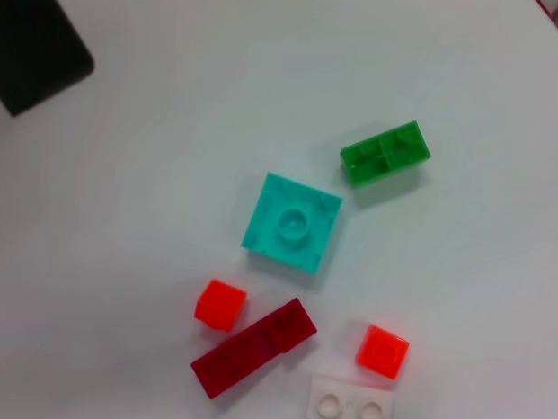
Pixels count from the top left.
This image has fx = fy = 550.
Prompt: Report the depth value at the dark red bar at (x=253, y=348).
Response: 8.4 inches

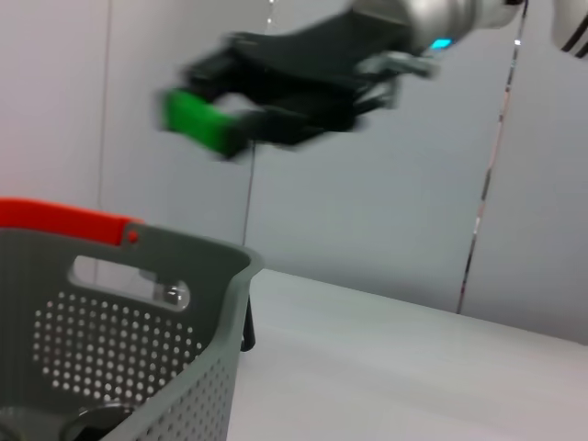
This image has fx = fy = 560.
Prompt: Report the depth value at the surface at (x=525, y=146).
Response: 33.6 inches

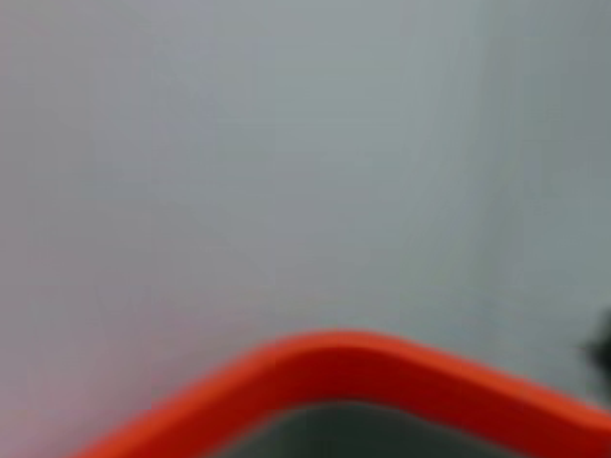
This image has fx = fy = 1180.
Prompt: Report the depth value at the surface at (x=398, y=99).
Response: 17.5 inches

